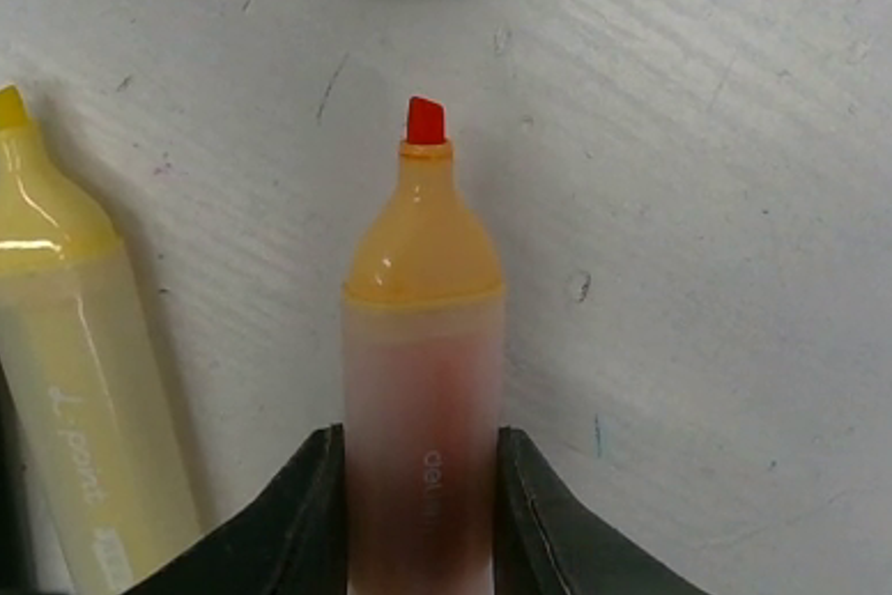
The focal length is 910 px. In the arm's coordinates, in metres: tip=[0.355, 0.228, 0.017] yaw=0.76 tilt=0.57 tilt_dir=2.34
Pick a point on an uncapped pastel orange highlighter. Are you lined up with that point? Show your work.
Uncapped pastel orange highlighter: at (421, 283)
Where the gripper would land: (419, 405)
Error right in the picture ≈ 0.000 m
Error up in the picture ≈ 0.028 m
Picture right, in the arm's axes = (cos(yaw), sin(yaw)) = (cos(0.76), sin(0.76)) = (0.725, 0.689)
Picture up, in the arm's axes = (-sin(yaw), cos(yaw)) = (-0.689, 0.725)
Move = error right × picture right + error up × picture up = 0.000 × (0.725, 0.689) + 0.028 × (-0.689, 0.725) = (-0.019, 0.020) m
Target = tip + move = (0.355, 0.228) + (-0.019, 0.020) = (0.336, 0.248) m
Length of the move = √((-0.019)² + 0.020²) = 0.028 m
Lined up (within 0.02 m)? 0.028 ≥ 0.02, so no
